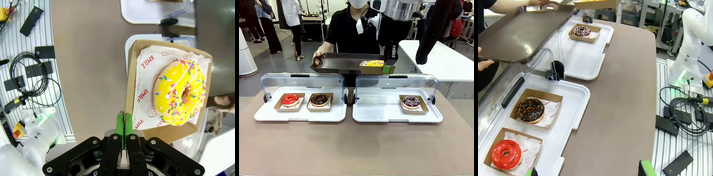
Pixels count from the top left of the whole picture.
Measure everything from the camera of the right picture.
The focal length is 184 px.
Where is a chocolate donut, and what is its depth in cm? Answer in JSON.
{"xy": [530, 109], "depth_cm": 59.6}
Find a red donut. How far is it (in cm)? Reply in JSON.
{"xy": [507, 154], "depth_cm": 50.8}
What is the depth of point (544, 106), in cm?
62.7
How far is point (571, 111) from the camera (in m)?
0.61
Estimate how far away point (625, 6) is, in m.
2.08
